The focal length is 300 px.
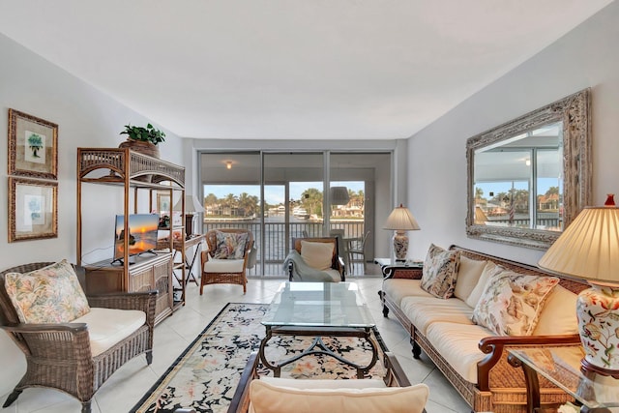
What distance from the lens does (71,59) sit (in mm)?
2508

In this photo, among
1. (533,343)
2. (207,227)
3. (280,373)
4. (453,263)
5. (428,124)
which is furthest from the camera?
(207,227)

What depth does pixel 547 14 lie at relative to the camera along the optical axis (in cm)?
189

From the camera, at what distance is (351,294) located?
3.21 m

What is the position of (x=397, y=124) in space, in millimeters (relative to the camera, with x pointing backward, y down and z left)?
(-4480, -1226, -1305)

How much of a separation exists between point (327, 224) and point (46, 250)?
4.03 m

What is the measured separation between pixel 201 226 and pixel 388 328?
3842mm

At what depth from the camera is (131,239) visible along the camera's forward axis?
3178 millimetres

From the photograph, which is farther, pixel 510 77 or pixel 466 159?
pixel 466 159

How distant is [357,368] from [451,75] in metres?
2.71

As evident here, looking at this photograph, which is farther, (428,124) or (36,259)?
(428,124)

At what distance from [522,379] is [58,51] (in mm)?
3994

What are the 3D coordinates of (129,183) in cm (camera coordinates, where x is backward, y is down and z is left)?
(-289, -22, 174)

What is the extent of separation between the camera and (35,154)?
244 centimetres

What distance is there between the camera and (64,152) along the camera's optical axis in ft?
9.05

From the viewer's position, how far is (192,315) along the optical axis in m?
3.74

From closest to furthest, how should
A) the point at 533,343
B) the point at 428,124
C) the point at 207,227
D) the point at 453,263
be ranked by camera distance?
the point at 533,343 < the point at 453,263 < the point at 428,124 < the point at 207,227

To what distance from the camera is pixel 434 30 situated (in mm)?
2061

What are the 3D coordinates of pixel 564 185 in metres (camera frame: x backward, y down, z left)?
(-2.08, -0.15, -1.77)

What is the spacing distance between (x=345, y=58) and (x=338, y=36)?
34 centimetres

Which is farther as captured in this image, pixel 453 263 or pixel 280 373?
pixel 453 263

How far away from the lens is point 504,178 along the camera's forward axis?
9.26 ft

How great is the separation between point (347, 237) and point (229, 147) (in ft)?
9.02
